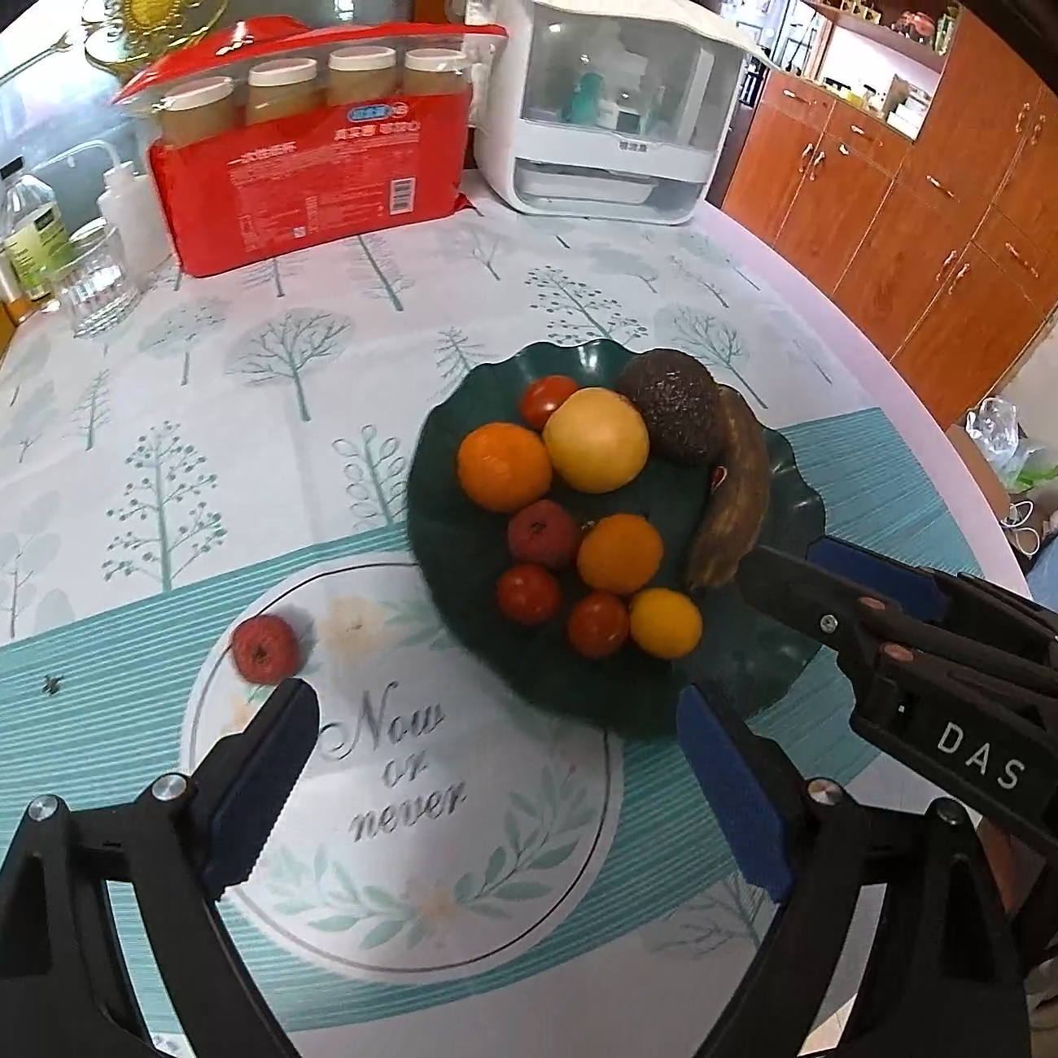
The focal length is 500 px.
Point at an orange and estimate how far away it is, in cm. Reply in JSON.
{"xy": [505, 472], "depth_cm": 23.3}
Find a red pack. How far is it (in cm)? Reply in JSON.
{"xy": [365, 141], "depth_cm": 30.7}
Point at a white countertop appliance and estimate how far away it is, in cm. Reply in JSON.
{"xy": [565, 137], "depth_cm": 34.9}
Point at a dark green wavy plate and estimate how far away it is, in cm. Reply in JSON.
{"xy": [627, 692], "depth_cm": 20.6}
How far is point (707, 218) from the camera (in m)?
0.52
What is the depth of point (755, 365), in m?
0.36
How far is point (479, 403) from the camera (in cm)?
27.3
